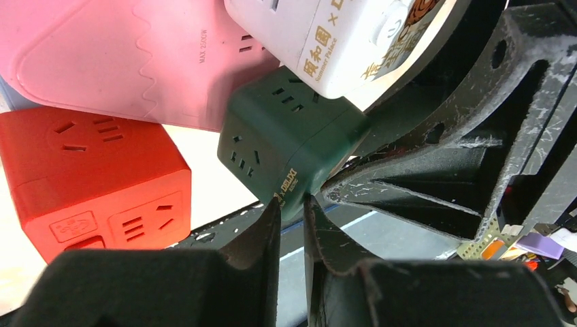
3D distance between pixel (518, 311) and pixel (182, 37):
13.4 cm
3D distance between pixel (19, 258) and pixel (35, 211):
16.4 cm
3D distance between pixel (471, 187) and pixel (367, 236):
35.4 cm
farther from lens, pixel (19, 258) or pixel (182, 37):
Pixel (19, 258)
